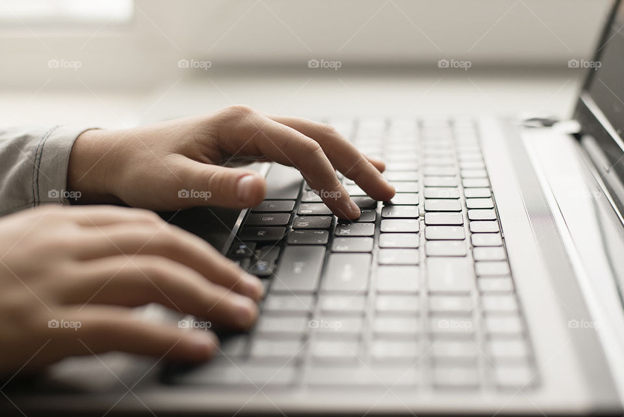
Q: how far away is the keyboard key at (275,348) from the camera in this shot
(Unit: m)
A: 0.250 m
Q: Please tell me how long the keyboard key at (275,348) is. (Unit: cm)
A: 1.5 cm
